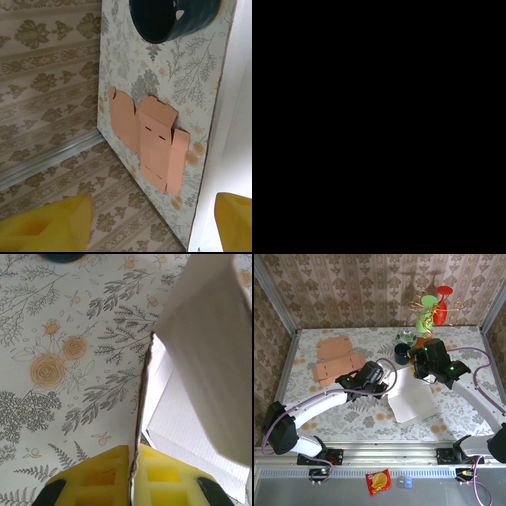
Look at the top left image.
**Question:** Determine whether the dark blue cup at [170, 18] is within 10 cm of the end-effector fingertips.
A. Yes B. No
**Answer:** B. No

